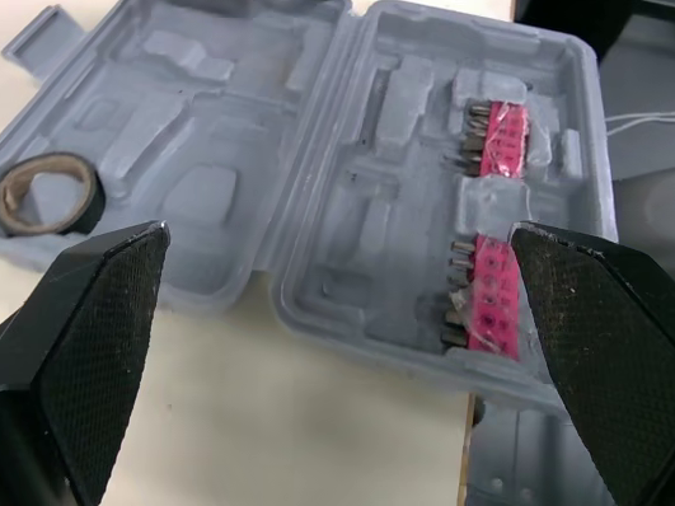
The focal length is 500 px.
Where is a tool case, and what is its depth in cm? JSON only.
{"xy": [275, 123], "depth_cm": 23.1}
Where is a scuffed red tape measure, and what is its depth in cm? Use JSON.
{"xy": [495, 273], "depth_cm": 18.0}
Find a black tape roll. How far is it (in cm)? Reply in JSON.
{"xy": [12, 187], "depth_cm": 20.0}
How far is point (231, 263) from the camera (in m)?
0.185
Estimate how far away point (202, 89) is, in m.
0.245
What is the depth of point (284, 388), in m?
0.168
